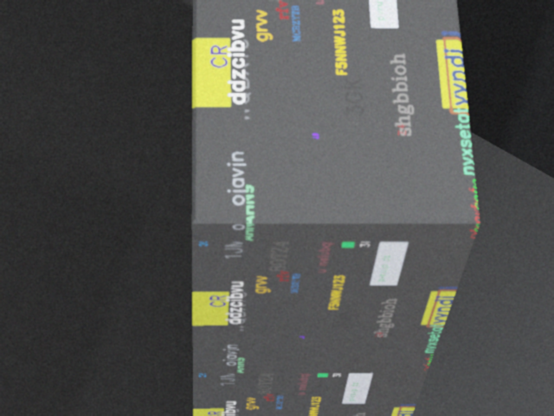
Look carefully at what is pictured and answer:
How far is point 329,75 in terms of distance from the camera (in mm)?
324

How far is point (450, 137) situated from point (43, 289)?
312 mm

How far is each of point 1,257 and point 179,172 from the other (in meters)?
0.08

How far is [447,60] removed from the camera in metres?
0.33

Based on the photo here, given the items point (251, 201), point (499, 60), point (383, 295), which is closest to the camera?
point (251, 201)

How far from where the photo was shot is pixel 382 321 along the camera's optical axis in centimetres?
35.1

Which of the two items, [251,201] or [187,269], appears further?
[187,269]

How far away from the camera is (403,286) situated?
33.4 centimetres

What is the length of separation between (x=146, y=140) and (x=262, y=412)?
0.827 ft

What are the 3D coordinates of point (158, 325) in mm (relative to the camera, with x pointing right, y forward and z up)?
(-48, 589, -48)

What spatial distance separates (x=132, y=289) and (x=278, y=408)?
20.8cm

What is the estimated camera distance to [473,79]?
612mm

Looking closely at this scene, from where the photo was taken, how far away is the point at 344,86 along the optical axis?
32.3cm

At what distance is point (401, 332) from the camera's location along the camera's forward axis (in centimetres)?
35.6

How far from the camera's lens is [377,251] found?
318mm

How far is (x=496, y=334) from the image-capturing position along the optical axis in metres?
0.59

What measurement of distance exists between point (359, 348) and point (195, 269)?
0.06 meters

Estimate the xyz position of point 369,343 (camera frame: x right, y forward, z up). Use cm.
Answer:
(2.3, 36.2, -3.4)

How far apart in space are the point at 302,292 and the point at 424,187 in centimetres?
4.3

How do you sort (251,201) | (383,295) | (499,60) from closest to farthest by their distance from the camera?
(251,201)
(383,295)
(499,60)

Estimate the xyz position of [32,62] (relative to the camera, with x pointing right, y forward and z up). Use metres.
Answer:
(-0.110, 0.649, 0.065)

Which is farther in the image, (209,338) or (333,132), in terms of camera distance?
(209,338)
